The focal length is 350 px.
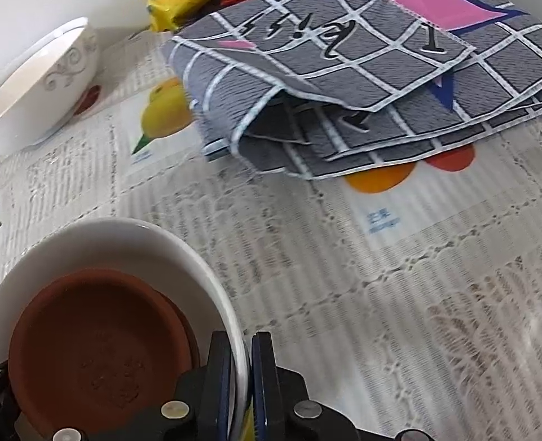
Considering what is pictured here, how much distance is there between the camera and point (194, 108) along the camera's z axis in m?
0.214

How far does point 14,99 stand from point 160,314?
0.419m

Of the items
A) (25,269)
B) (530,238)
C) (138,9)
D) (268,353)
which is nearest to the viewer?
(268,353)

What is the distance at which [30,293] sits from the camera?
0.124m

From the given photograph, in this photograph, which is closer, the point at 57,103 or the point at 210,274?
the point at 210,274

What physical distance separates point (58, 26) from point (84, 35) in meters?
0.153

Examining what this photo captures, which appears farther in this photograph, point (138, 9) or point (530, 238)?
point (138, 9)

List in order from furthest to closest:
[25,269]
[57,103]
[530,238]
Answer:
[57,103]
[530,238]
[25,269]

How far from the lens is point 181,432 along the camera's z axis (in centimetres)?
6.7

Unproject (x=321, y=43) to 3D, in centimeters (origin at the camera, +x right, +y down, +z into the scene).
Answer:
(3.6, -11.9, 21.2)

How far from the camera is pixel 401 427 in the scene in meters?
0.119

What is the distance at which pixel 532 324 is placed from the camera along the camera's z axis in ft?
0.403

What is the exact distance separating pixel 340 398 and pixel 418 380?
3.5 cm

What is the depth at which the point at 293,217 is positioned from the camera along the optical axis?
0.181 meters

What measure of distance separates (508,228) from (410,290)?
6.5cm

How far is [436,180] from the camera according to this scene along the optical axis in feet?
0.564

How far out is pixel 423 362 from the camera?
0.131 meters

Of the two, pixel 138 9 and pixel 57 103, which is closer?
pixel 57 103

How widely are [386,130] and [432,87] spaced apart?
4.9 cm

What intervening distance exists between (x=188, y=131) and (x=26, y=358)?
188 mm

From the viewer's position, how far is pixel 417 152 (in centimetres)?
17.4

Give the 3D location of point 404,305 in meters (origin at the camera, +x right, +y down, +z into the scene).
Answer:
(0.061, 0.037, 0.146)

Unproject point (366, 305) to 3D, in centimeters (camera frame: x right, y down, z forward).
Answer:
(4.4, 3.8, 15.0)
